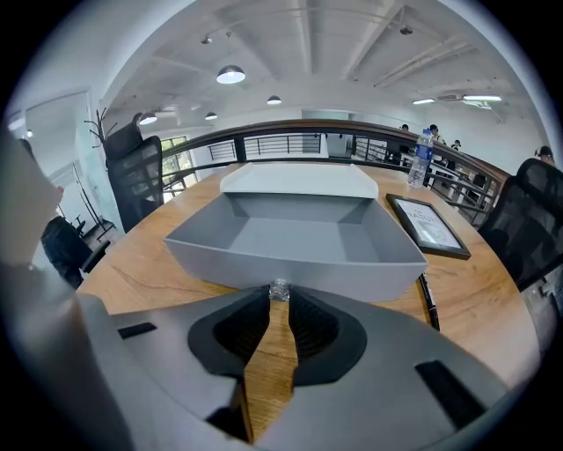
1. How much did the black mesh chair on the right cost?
I can't tell that from the photo.
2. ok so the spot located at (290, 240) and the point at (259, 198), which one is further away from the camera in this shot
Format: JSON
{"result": "point at (259, 198)"}
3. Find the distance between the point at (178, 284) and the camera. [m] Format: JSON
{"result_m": 0.143}
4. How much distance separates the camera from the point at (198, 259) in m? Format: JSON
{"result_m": 0.117}
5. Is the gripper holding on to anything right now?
It seems to have a small, clear, shiny object between the tips of its fingers.
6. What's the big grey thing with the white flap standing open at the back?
An open, empty box
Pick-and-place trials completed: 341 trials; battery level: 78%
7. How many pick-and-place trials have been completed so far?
341 trials
